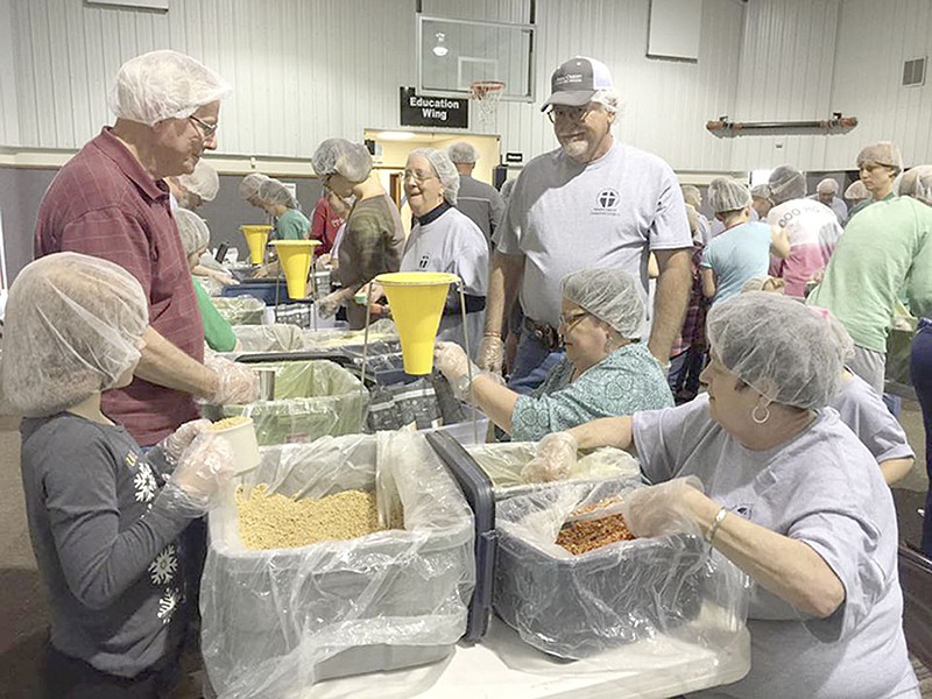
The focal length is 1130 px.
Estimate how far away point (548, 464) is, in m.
2.288
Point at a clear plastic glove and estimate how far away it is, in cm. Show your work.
Pixel: (661, 508)
Edge pixels: (626, 522), (701, 492)
Size in pixels = √((701 - 626)² + (522 - 492)²) = 81 px
True size ≈ 14.6 cm
Depth = focal length · true size / size in pixels = 1130 · 14.6 / 81 = 203.7 cm
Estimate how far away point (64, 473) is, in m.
1.976
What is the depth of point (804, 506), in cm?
205.8
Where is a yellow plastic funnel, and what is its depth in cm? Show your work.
Pixel: (417, 313)
Edge pixels: (416, 272), (418, 375)
Size in pixels = √((418 - 416)² + (375 - 272)²) = 103 px
True size ≈ 24.0 cm
Depth = focal length · true size / size in pixels = 1130 · 24.0 / 103 = 263.3 cm
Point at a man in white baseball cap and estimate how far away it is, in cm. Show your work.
Pixel: (585, 226)
Edge pixels: (529, 392), (611, 75)
Size in pixels = √((611 - 529)² + (392 - 75)²) = 327 px
True size ≈ 97.9 cm
Depth = focal length · true size / size in pixels = 1130 · 97.9 / 327 = 338.3 cm
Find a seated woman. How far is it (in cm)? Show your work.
Pixel: (583, 369)
Edge pixels: (482, 409), (639, 332)
Size in pixels = √((639 - 482)² + (409 - 332)²) = 175 px
True size ≈ 42.8 cm
Depth = focal length · true size / size in pixels = 1130 · 42.8 / 175 = 276.4 cm
